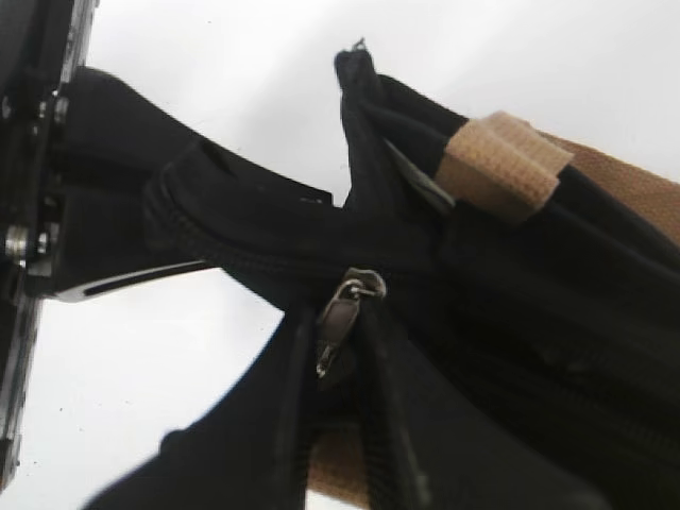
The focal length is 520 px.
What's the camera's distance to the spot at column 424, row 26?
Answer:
31.7cm
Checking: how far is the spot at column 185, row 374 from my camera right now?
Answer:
31.2cm
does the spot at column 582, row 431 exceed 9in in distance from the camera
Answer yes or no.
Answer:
No
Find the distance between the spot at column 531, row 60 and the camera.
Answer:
30.1cm
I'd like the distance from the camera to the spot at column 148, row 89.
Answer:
34.7cm
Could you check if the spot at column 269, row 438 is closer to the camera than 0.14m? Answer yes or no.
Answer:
Yes
